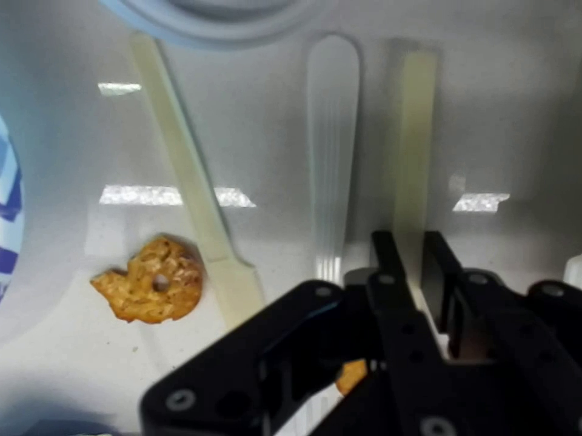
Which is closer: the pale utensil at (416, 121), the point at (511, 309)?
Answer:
I'd say the point at (511, 309).
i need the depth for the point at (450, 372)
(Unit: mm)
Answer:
Estimated at 84mm.
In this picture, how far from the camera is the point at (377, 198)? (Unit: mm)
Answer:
Close to 163mm.
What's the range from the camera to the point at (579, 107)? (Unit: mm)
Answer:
Roughly 149mm.
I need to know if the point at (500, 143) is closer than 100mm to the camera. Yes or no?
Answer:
No.
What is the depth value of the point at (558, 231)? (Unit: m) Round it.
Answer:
That's 0.17m.
